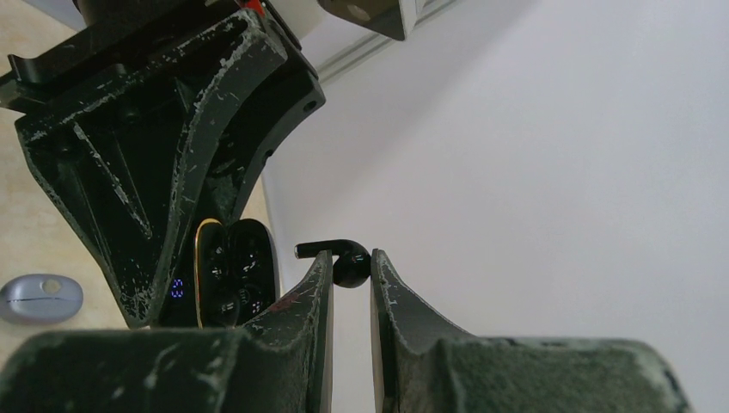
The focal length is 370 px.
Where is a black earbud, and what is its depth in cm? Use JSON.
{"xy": [352, 261], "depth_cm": 14.0}
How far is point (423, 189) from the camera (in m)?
0.668
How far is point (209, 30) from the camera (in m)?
0.120
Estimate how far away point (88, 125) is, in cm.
13.4
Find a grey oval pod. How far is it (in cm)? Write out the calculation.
Pixel: (41, 297)
Edges: (41, 274), (41, 324)
Span in the image = 324 - 274 = 50 px
Actual span ≈ 4.7 cm
Distance from the camera = focal length × actual span / span in the image = 370 × 4.7 / 50 = 34.8 cm
